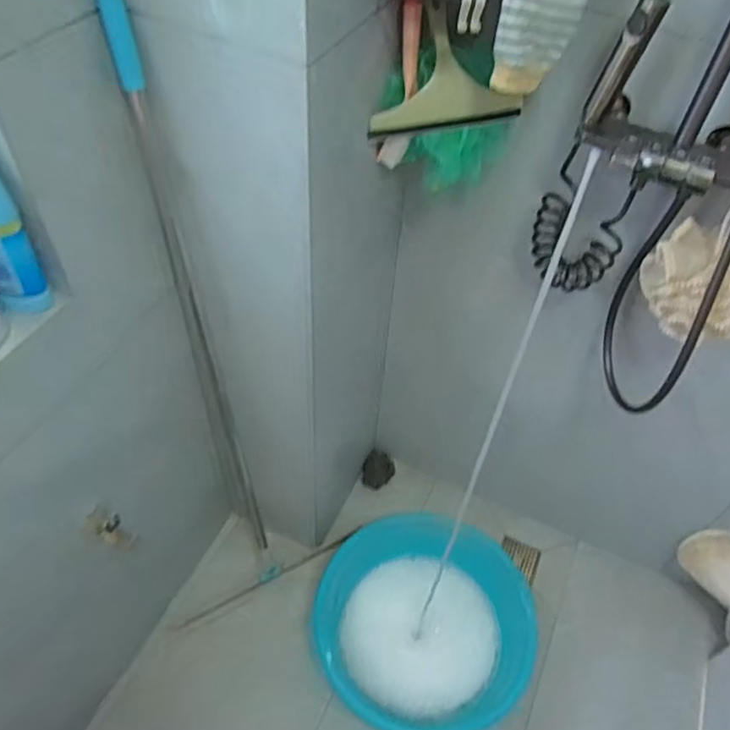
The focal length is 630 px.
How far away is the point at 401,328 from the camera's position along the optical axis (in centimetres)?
134.4

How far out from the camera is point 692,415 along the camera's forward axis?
3.724ft

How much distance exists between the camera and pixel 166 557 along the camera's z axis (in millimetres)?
1325

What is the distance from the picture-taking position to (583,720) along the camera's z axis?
50.81 inches

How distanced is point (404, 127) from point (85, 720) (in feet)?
3.997

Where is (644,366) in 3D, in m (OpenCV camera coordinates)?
(0.490, 0.004, 1.077)

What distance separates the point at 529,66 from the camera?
0.739 metres

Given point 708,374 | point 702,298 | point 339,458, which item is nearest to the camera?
point 702,298

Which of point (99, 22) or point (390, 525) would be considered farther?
point (390, 525)

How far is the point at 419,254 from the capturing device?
3.913 ft

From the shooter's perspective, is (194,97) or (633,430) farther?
(633,430)

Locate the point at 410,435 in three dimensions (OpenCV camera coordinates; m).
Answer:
(0.119, 0.181, 1.590)

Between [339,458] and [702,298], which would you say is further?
[339,458]

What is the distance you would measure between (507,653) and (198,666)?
0.661 meters

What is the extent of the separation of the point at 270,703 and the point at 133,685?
28.0cm

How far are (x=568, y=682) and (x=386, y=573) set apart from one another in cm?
45.9

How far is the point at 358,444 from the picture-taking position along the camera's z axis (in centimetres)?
161.3

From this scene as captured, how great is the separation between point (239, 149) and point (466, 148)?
328 mm

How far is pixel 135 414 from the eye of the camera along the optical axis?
112.9 centimetres

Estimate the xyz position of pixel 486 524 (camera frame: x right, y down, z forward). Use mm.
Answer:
(314, 409, 1578)

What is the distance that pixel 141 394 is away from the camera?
1114mm

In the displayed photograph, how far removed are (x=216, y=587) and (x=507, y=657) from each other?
660mm

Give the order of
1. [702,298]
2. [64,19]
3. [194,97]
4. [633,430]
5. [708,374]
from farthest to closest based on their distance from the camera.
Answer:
[633,430] > [708,374] > [702,298] > [194,97] > [64,19]
